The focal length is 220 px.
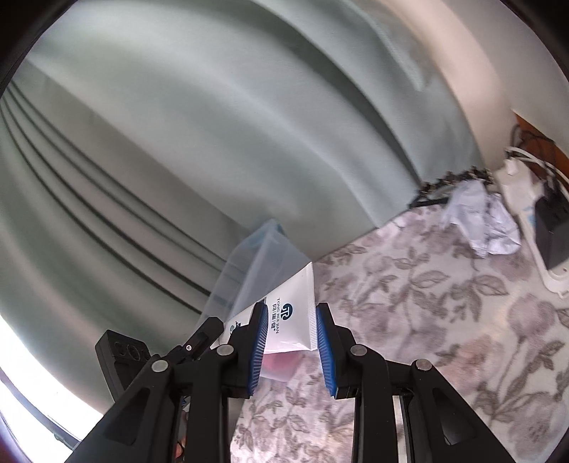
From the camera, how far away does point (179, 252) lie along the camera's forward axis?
19.56 inches

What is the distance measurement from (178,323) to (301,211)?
0.40 metres

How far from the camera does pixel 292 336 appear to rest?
0.13m

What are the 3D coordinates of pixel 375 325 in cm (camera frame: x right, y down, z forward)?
(13.0, 11.0, 28.9)

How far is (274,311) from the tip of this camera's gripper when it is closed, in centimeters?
2.4

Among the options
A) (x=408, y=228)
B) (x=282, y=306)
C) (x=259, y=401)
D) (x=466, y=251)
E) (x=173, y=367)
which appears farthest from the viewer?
(x=259, y=401)

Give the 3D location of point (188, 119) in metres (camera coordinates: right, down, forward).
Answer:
(-0.155, -0.206, 0.276)

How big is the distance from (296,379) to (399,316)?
0.21 m

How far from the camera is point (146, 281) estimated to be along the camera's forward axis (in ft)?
1.51

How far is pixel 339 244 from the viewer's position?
45.5 centimetres

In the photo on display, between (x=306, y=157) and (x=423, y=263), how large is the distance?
0.791ft

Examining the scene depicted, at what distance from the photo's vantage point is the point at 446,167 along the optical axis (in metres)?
0.26

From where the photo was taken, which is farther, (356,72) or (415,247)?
(415,247)

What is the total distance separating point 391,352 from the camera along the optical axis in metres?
0.24

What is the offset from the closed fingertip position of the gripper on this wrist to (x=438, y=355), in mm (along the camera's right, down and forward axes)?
(170, 83, 54)

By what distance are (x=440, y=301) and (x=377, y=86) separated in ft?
0.90

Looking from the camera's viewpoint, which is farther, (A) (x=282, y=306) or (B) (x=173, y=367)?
(A) (x=282, y=306)

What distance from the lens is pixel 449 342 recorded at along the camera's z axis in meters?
0.18

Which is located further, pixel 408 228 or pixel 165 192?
pixel 165 192

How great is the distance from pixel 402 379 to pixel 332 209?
35.3 centimetres

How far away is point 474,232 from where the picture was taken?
0.16 metres

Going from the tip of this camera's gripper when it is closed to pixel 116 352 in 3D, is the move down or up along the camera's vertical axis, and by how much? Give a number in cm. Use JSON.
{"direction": "down", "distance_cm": 7.3}

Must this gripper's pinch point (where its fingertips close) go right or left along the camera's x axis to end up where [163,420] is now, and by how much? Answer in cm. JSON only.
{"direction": "left", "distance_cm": 3.8}

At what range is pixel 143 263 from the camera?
460mm

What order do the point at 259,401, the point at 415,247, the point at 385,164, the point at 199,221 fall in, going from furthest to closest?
the point at 199,221, the point at 259,401, the point at 415,247, the point at 385,164

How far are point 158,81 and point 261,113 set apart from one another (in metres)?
0.18

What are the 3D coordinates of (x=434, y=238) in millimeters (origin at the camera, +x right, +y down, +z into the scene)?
(227, -18, 281)
